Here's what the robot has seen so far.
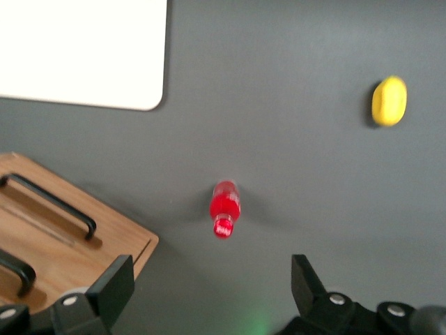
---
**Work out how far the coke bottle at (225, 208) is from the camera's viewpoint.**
Roughly 40.7 centimetres

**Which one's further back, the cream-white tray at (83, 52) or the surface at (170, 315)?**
The surface at (170, 315)

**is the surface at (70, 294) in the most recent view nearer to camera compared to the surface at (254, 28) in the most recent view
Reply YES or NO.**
YES

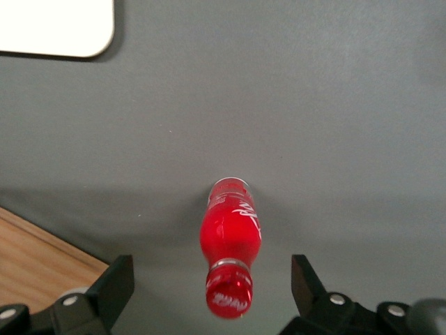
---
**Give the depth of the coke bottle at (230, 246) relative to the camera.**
Roughly 17.0 centimetres

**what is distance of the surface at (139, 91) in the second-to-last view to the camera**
Roughly 51.1 centimetres

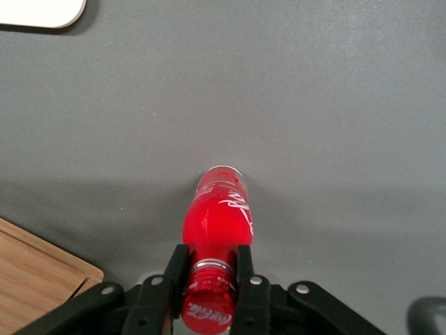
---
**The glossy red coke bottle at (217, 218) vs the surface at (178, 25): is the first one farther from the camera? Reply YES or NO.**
NO

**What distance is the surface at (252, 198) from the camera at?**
Roughly 30.3 centimetres

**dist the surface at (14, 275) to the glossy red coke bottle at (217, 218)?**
Roughly 24.4 centimetres

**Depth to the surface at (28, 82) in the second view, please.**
Roughly 29.9 centimetres

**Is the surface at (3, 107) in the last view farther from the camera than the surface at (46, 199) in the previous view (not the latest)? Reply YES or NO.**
NO

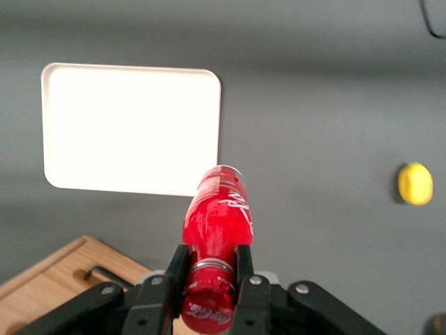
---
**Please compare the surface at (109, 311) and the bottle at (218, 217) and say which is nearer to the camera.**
The surface at (109, 311)

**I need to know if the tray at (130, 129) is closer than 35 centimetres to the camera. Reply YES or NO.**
NO

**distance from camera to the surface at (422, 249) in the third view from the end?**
Roughly 34.4 centimetres

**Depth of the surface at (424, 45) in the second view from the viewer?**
Roughly 29.5 centimetres

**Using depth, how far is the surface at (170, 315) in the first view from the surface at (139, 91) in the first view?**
Roughly 49.1 centimetres

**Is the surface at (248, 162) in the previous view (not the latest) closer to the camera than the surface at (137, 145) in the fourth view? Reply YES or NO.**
YES

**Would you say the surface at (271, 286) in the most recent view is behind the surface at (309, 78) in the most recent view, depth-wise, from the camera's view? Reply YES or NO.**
NO

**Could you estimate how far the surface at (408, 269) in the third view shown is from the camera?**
Roughly 32.7 centimetres

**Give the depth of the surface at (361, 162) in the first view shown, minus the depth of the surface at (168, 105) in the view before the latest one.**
26.1 centimetres

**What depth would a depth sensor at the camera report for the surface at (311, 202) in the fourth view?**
Roughly 59.6 centimetres

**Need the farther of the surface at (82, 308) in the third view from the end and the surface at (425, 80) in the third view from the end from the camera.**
The surface at (425, 80) in the third view from the end

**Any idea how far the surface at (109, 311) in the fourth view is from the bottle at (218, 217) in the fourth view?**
Roughly 7.4 centimetres

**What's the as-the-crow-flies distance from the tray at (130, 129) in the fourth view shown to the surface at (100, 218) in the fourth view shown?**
Roughly 21.6 centimetres

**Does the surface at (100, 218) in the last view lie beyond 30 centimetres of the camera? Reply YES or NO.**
YES

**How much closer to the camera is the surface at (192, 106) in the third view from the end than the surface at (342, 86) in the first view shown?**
20.6 centimetres

